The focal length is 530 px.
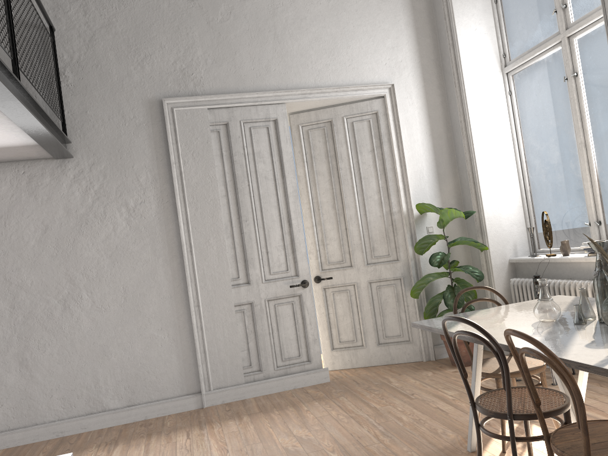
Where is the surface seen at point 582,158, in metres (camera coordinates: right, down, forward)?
(2.43, -0.65, 4.59)

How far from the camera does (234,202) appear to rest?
5159 mm

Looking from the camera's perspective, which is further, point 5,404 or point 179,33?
point 179,33

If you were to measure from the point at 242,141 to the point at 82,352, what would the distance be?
2.45 m

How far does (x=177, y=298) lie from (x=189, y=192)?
3.32 feet

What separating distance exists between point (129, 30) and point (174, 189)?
1576mm

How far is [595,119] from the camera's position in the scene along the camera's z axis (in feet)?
14.6

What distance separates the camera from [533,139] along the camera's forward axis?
17.2 feet

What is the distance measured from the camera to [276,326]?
5.18 m

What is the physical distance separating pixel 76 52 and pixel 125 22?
539 millimetres

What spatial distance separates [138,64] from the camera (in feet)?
16.4

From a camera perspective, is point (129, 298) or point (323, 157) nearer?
point (129, 298)

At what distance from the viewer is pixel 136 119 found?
495cm

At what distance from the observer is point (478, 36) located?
5.45m

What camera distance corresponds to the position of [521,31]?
17.1 ft

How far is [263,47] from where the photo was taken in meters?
5.28

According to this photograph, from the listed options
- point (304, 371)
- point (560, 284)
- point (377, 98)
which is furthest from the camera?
point (377, 98)

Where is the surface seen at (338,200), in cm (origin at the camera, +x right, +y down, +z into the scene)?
(37, -34, 566)

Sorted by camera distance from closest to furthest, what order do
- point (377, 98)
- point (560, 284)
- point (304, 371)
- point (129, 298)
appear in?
point (560, 284)
point (129, 298)
point (304, 371)
point (377, 98)

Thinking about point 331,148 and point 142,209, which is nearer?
point 142,209

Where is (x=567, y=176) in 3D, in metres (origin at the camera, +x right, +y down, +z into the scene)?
(2.43, -0.52, 4.86)

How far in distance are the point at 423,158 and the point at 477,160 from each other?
56cm

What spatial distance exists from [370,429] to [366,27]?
4.01 meters
